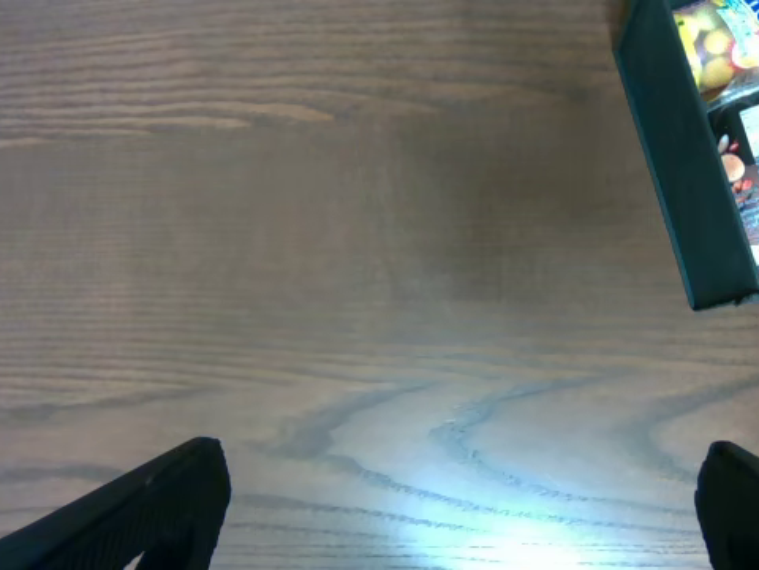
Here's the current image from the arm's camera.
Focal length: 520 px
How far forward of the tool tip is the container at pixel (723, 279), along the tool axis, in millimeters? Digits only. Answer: 173
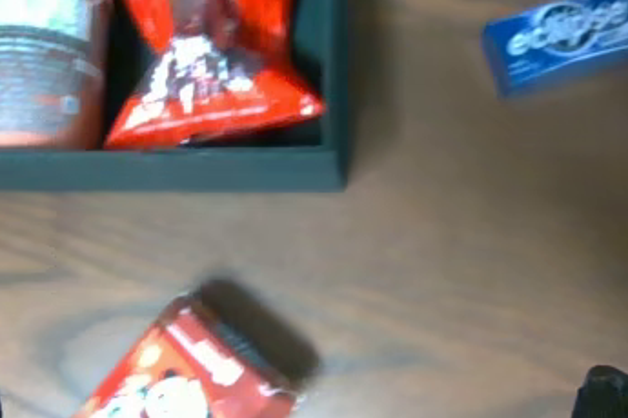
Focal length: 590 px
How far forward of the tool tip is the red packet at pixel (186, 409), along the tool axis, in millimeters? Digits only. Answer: 128
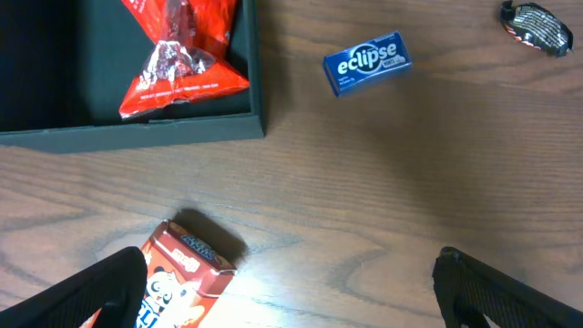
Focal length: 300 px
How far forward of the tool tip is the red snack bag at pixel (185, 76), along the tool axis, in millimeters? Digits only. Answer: 177
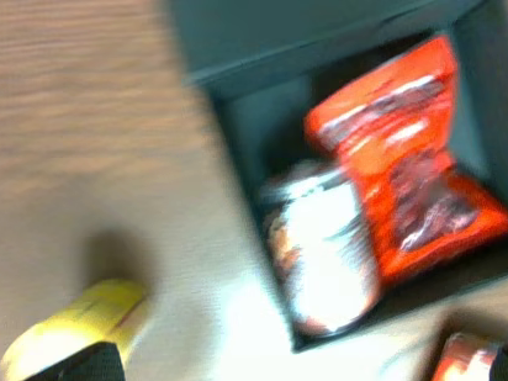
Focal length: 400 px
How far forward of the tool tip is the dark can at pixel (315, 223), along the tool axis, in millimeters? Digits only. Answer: 156
